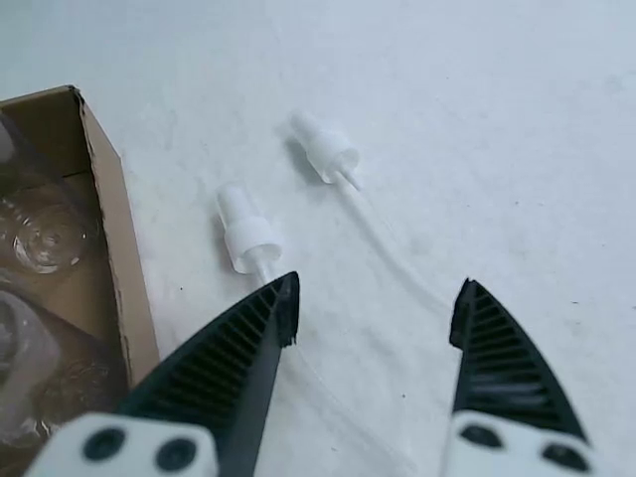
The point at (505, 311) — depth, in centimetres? ~11.5 cm
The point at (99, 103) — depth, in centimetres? ~28.8 cm
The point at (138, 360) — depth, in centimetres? ~16.2 cm
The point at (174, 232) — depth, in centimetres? ~23.7 cm
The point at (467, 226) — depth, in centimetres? ~24.2 cm
